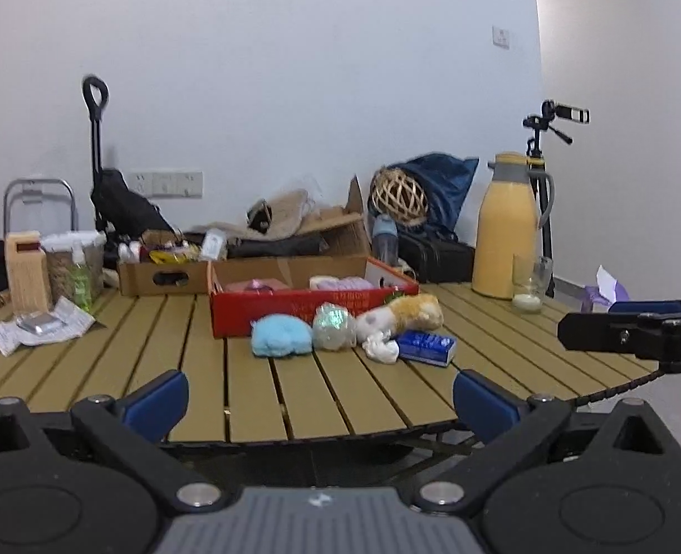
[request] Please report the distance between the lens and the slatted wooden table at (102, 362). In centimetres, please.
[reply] That's 47.2 cm.
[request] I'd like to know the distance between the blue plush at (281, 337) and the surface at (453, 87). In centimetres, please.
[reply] About 131.9 cm.
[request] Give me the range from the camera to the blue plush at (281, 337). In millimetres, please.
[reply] It's roughly 529 mm from the lens.
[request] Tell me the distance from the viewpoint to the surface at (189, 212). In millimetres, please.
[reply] I'd estimate 1309 mm.
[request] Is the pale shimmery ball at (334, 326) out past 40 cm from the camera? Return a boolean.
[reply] true
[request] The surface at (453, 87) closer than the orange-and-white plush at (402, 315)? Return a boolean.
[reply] false
